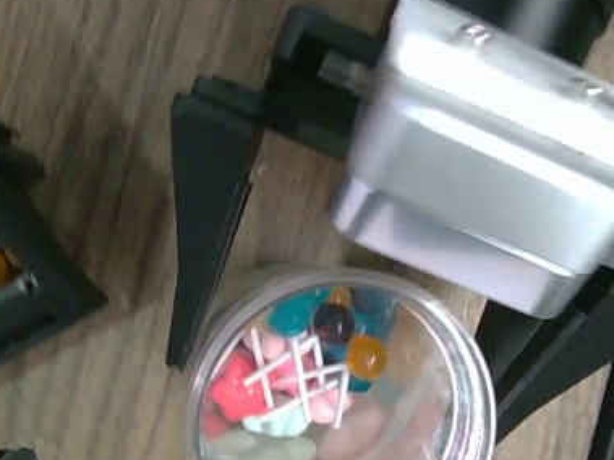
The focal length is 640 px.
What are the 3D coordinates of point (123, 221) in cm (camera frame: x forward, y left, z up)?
(24.2, 6.9, 0.3)

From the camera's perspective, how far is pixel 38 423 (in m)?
0.235

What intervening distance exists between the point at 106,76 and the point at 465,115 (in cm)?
18.3

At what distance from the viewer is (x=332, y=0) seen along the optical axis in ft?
0.837

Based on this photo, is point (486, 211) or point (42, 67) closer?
point (486, 211)

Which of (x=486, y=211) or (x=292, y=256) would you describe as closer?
(x=486, y=211)

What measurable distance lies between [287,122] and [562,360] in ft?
0.332

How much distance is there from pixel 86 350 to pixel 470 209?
18.4 centimetres

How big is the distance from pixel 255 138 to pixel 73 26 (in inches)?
5.01

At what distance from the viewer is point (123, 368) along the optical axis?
24.0 centimetres

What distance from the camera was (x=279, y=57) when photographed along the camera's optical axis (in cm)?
15.0

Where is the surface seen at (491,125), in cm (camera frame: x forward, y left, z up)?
(9.5, -2.8, 1.6)

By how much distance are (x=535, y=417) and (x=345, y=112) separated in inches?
6.30

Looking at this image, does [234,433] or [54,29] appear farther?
[54,29]

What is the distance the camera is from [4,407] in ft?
0.765

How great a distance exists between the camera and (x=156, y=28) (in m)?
0.246

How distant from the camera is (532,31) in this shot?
0.151 metres

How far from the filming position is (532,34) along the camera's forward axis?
0.497 ft

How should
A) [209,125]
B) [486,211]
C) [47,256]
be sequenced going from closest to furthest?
1. [486,211]
2. [209,125]
3. [47,256]

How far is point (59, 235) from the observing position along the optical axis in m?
0.238

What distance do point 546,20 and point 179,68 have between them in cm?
14.3

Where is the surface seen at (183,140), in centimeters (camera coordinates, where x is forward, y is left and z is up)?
(15.0, 2.9, 2.1)

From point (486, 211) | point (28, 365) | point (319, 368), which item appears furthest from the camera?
point (28, 365)
